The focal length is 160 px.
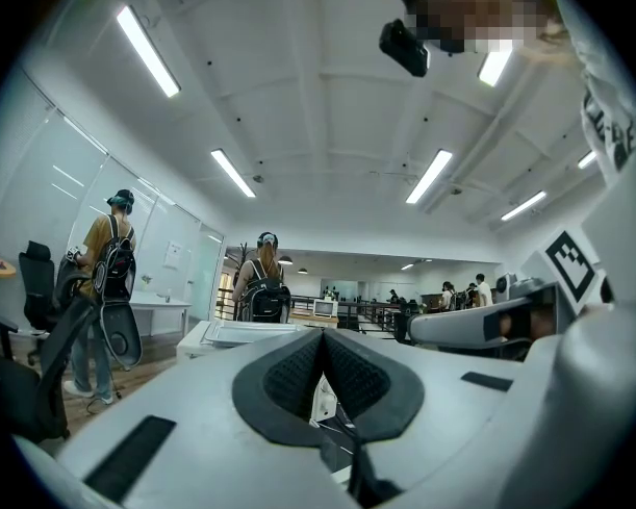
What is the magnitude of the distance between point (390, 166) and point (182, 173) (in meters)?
4.194

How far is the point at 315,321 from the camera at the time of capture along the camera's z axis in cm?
244.8

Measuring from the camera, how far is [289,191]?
3.805m

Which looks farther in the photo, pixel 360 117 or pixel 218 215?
pixel 218 215

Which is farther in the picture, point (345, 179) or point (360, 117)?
point (345, 179)

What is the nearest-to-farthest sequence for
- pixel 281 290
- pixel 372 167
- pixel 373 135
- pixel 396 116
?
1. pixel 281 290
2. pixel 396 116
3. pixel 373 135
4. pixel 372 167

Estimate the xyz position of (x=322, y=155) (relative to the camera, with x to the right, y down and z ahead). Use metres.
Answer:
(0.083, -1.990, 2.849)

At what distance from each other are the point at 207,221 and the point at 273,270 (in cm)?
309.8

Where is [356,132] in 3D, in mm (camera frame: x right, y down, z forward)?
(669, -2128, 2295)

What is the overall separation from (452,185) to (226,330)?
130.29 inches

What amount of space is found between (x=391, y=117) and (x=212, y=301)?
523.6 centimetres

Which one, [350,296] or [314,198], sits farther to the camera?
[350,296]

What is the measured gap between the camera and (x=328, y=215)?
12.646 ft

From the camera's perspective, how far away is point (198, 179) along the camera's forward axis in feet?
8.688

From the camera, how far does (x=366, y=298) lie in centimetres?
448.4

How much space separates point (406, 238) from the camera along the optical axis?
3601 millimetres

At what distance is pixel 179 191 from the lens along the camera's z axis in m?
2.324

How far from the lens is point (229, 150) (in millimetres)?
2442

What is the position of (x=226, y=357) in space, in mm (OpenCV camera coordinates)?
(-45, 50, 62)

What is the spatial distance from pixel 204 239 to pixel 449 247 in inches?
239.02

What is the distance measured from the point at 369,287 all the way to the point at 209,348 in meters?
4.679

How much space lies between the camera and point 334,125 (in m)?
2.226

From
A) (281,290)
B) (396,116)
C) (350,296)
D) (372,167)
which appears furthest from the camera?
(350,296)
